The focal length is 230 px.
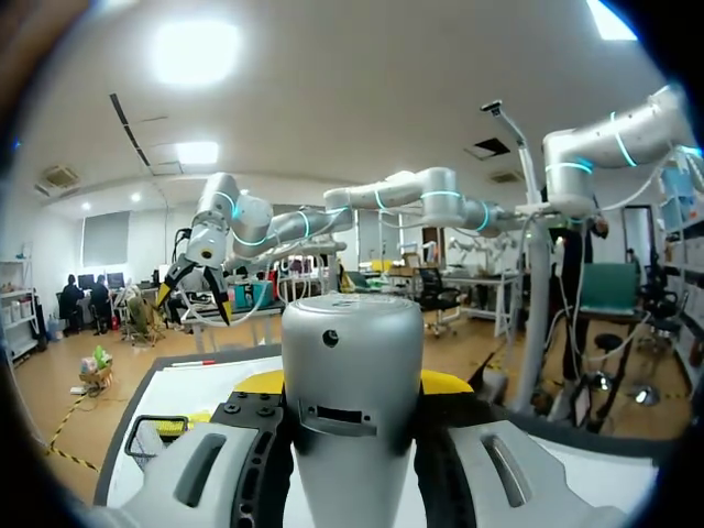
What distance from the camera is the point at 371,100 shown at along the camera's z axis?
6.175 feet

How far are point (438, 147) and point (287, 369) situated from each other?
350.9 centimetres

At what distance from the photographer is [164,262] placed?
3490 millimetres

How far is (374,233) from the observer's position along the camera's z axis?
17.457 feet

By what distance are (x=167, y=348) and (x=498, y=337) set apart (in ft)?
14.615

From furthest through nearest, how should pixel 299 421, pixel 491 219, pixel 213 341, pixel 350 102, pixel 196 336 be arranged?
pixel 213 341 → pixel 350 102 → pixel 196 336 → pixel 491 219 → pixel 299 421

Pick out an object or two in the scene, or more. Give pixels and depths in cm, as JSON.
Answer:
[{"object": "probe", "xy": [352, 408], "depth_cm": 6.5}]

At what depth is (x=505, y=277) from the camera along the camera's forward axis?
110.33 inches

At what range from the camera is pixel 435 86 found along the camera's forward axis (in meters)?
1.567

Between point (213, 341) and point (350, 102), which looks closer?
point (350, 102)

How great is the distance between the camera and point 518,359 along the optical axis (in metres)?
1.829

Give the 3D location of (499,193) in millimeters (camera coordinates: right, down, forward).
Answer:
(2969, -1654, 4005)

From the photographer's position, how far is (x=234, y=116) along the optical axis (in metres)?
1.832

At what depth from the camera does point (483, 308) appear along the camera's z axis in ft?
11.043

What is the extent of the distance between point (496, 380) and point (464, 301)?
9.800ft

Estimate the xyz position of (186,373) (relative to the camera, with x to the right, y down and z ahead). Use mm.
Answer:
(-450, 266, 446)

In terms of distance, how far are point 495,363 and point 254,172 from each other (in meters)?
4.349

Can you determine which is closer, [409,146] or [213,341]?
[213,341]
